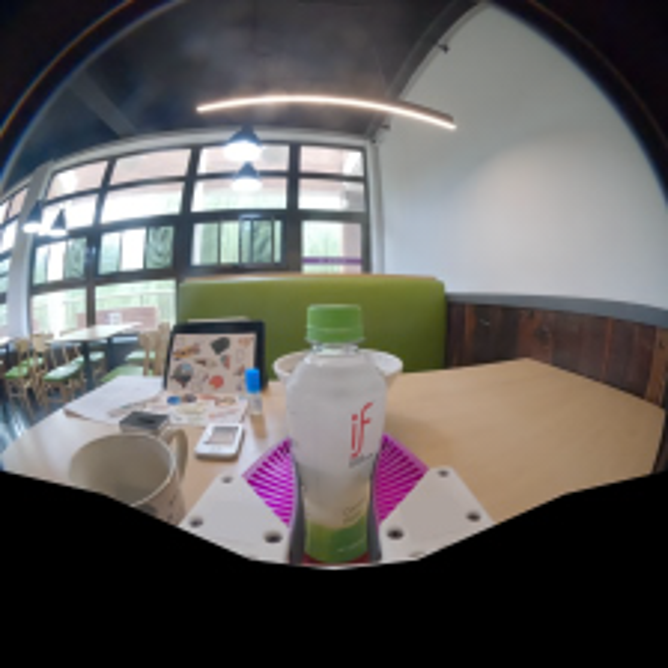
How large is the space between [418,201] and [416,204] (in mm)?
72

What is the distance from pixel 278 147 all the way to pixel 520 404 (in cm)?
400.9

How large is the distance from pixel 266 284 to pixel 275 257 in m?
2.160

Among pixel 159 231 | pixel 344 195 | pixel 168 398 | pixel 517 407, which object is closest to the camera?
pixel 517 407

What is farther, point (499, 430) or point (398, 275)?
point (398, 275)

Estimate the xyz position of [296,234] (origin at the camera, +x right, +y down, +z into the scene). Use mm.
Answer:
(-498, -1307, 3258)

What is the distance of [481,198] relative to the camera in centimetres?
128.3

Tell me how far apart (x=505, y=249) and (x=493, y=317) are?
49.8 cm

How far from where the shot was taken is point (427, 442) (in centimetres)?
33.9

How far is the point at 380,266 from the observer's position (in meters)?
3.367

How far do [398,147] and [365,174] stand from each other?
109.1 cm

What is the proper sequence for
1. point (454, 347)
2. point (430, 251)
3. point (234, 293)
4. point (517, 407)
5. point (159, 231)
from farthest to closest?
point (159, 231), point (430, 251), point (454, 347), point (234, 293), point (517, 407)

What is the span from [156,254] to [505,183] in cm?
356.0

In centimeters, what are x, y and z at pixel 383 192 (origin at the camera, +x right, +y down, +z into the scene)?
(63.9, -184.6, 303.4)

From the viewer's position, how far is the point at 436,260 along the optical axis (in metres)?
1.947

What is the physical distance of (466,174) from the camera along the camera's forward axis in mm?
1370

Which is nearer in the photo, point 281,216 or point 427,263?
point 427,263

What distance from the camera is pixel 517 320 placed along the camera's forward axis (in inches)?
33.47

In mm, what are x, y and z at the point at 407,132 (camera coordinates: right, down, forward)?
(775, -2138, 2080)

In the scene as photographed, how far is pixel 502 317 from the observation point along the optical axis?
944 mm

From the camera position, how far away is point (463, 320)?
4.077ft

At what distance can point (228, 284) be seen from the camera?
1160 mm

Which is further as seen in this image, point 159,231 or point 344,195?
point 344,195
